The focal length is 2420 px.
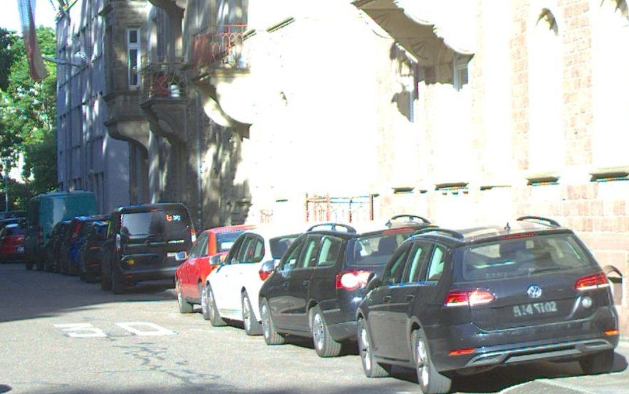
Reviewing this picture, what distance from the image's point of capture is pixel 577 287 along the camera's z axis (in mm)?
21000

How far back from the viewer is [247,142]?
58852 millimetres

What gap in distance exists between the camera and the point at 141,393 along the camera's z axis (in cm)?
2206

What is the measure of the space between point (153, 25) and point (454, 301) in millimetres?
54809

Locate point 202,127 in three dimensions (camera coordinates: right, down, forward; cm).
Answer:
(-298, -184, 6425)

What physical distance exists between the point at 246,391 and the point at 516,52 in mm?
11452

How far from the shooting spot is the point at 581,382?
21.0 meters

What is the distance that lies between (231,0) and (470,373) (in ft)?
135

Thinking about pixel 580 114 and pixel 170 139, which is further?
pixel 170 139

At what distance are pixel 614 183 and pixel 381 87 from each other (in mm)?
20596

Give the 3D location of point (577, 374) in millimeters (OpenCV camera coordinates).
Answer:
(2348, 1575, 21646)

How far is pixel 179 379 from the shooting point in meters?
23.7

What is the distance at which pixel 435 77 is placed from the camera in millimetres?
39407

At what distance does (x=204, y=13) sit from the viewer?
66.2 metres

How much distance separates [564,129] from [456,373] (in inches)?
394

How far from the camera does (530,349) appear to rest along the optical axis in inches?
826

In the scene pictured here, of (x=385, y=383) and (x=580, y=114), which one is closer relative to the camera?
(x=385, y=383)

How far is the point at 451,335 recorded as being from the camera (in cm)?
2133

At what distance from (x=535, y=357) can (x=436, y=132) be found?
18554 millimetres

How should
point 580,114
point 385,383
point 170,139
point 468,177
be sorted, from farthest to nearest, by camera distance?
point 170,139
point 468,177
point 580,114
point 385,383

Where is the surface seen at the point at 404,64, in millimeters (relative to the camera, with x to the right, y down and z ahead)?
(1500, -2189, 40380)

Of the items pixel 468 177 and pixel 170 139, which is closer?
pixel 468 177

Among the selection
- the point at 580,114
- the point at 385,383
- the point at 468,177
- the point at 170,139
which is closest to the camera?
the point at 385,383
